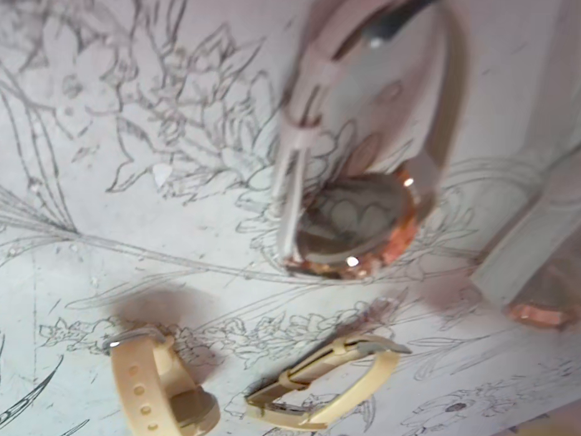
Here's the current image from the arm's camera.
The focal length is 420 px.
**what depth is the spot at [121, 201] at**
101 millimetres

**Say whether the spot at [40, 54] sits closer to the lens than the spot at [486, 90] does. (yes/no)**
Yes

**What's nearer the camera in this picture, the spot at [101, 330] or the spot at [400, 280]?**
The spot at [101, 330]

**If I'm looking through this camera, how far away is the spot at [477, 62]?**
122 millimetres

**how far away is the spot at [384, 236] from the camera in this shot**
111 millimetres

